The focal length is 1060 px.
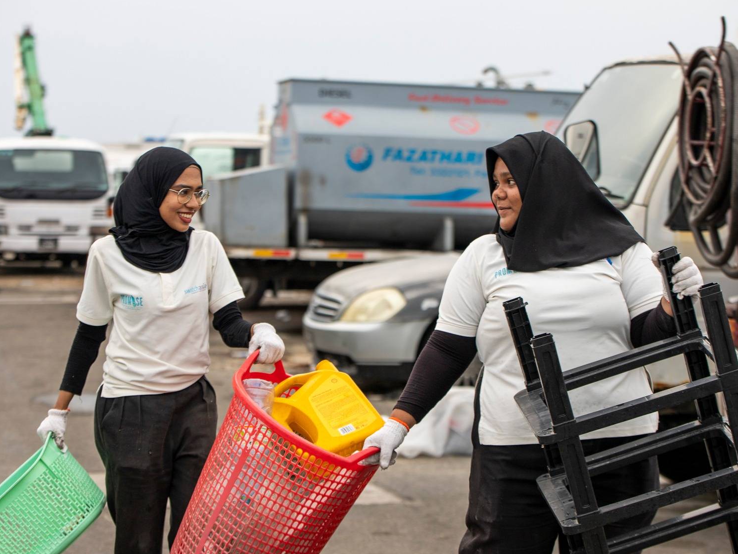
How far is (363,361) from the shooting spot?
28.3 ft

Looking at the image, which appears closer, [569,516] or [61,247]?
[569,516]

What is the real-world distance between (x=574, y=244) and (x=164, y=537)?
3320 mm

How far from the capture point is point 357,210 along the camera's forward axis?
1275cm

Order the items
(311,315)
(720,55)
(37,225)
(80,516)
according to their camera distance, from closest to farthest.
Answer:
(80,516) → (720,55) → (311,315) → (37,225)

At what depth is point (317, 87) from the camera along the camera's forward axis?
41.9 feet

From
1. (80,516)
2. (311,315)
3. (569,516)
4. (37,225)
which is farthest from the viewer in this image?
(37,225)

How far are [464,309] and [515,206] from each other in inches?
14.0

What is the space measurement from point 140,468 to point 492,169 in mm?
1536

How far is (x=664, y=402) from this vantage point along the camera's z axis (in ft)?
9.10

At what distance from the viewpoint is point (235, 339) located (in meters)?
3.72

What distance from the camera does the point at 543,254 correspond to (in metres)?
3.12

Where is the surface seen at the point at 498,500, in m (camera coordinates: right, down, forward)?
(0.38, 0.66, 3.14)

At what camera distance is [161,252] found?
3634mm

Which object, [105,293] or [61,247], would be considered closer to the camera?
[105,293]

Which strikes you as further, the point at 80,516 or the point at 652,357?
the point at 80,516

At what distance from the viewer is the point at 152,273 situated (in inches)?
142

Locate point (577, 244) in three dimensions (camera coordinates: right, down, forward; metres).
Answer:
(0.62, -0.10, 3.14)

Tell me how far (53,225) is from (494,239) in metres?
15.9

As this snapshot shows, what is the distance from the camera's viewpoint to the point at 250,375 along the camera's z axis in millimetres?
3435

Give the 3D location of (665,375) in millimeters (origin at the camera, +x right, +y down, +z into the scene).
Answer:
(1721, 571, 6140)

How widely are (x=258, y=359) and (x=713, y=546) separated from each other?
3.16 metres

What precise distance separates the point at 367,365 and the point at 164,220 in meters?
5.13
